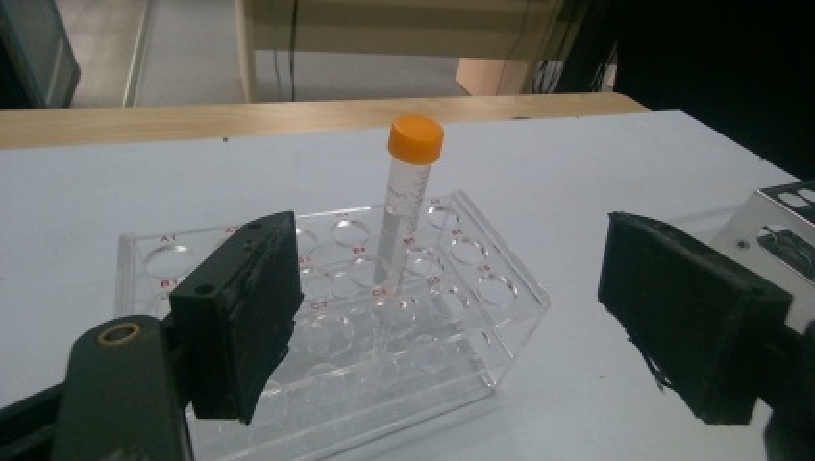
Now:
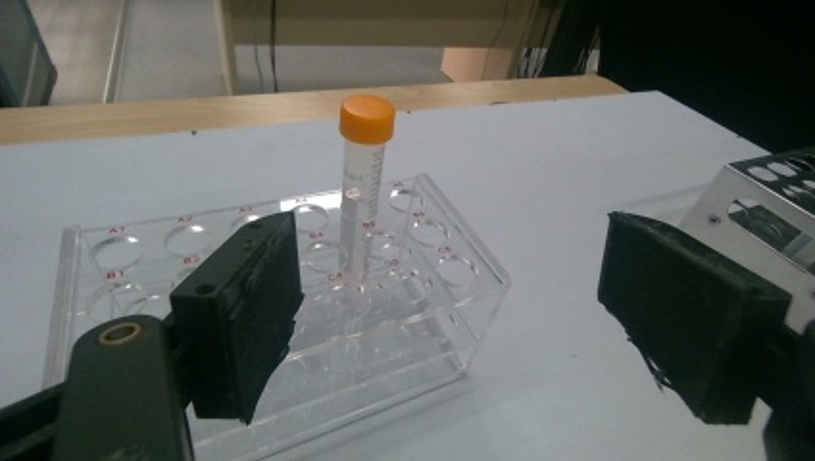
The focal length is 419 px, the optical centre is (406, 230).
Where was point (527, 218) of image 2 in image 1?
[552, 235]
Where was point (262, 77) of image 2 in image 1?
[280, 83]
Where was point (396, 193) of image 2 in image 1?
[433, 209]
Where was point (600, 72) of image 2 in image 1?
[617, 87]
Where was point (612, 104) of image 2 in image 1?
[634, 123]
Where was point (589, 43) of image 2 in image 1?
[606, 58]
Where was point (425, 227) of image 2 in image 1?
[463, 245]
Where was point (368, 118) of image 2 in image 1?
[417, 138]
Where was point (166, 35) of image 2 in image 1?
[186, 38]
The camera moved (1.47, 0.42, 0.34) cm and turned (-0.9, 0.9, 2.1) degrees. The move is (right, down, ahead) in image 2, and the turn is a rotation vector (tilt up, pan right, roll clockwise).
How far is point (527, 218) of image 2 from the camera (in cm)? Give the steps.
Match in image 1: (552, 235)
Lens distortion: small
With the camera's turn undone = (552, 235) rotated by (0.9, -0.9, -2.1) degrees = (545, 223)
Shift in x = 545 - 527 = 18 px
Pixels from centre = 545 - 406 = 139 px
Depth = (focal length * move right - pixels from centre * move ahead) / shift = (419 * 1.47 - 139 * 0.34) / 18 = (615.93 - 47.26) / 18 = 568.67 / 18 = 31.6 cm
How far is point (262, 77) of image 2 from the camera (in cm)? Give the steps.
Match in image 1: (280, 83)
Lens distortion: small
With the camera's turn undone = (280, 83) rotated by (0.9, -0.9, -2.1) degrees = (267, 80)
Shift in x = 267 - 262 = 5 px, too small to triangulate
Depth ≈ 154.2 cm
